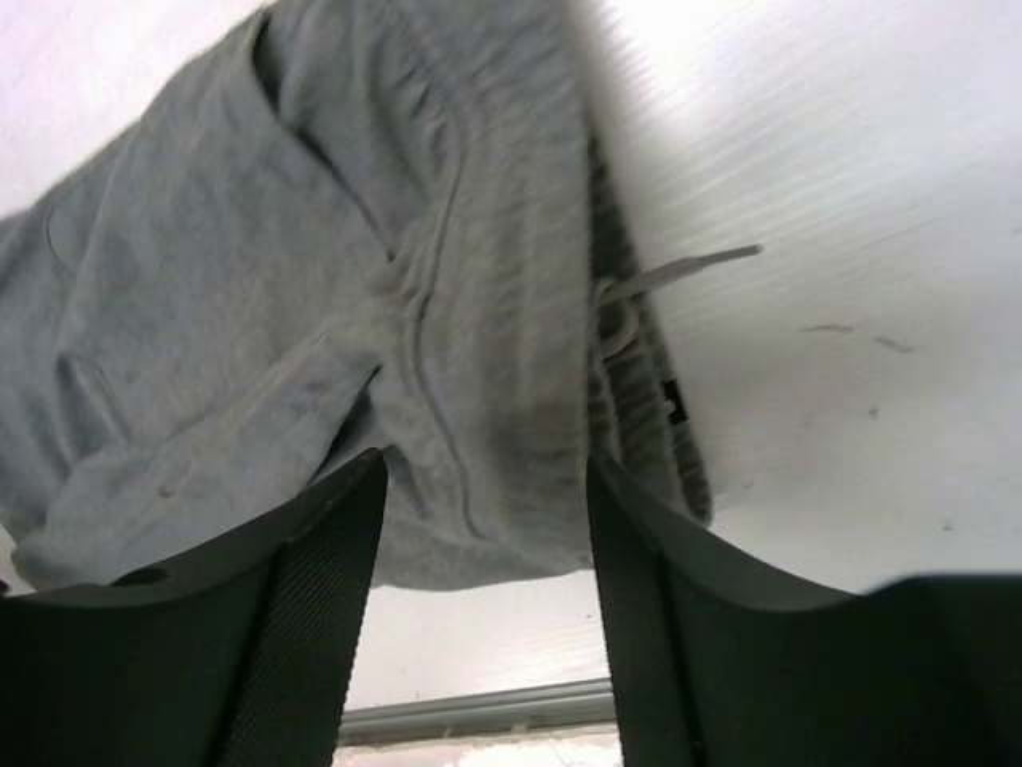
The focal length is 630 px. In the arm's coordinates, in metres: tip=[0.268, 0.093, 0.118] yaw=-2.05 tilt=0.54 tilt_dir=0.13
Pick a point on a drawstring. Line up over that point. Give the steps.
Drawstring: pixel (612, 291)
Spot straight below the gripper: (540, 385)
Error right in the image: about 0.011 m
Error up in the image: about 0.015 m
Image right, in the arm's axes = (cos(yaw), sin(yaw)) = (cos(-2.05), sin(-2.05)) = (-0.461, -0.887)
Image up, in the arm's axes = (-sin(yaw), cos(yaw)) = (0.887, -0.461)
Move = error right * image right + error up * image up = 0.011 * (-0.461, -0.887) + 0.015 * (0.887, -0.461) = (0.008, -0.017) m
Goal = tip + move = (0.268, 0.093) + (0.008, -0.017) = (0.276, 0.076) m
Distance to move = sqrt(0.008^2 + (-0.017)^2) = 0.019 m
Lined up before the move (within 0.02 m)? 0.019 < 0.02, so yes
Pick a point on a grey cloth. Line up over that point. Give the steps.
Grey cloth: pixel (321, 262)
Spot straight below the gripper: (540, 385)
Error right in the image: about -0.115 m
Error up in the image: about 0.013 m
Image right, in the arm's axes = (cos(yaw), sin(yaw)) = (cos(-2.05), sin(-2.05)) = (-0.461, -0.887)
Image up, in the arm's axes = (-sin(yaw), cos(yaw)) = (0.887, -0.461)
Move = error right * image right + error up * image up = -0.115 * (-0.461, -0.887) + 0.013 * (0.887, -0.461) = (0.065, 0.096) m
Goal = tip + move = (0.268, 0.093) + (0.065, 0.096) = (0.333, 0.189) m
Distance to move = sqrt(0.065^2 + 0.096^2) = 0.116 m
Lined up before the move (within 0.02 m)? 0.116 >= 0.02, so no
